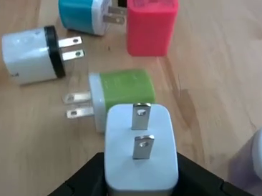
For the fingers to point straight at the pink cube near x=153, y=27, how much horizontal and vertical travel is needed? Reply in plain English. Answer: 0.5 in right and 2.5 in up should do it.
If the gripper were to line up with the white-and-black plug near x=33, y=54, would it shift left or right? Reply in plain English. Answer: Confirmed: left.
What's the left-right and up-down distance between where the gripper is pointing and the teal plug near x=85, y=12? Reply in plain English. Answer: You'd go 1.5 in left and 2.9 in up.
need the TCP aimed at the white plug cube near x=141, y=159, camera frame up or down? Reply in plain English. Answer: Camera frame says up.
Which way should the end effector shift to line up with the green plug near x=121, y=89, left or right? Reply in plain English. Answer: For the green plug near x=121, y=89, it's left.
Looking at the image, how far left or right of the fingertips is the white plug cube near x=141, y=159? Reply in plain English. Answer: Best guess: 0.1 in left.
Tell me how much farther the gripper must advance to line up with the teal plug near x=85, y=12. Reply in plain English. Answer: Estimated 3.8 in.
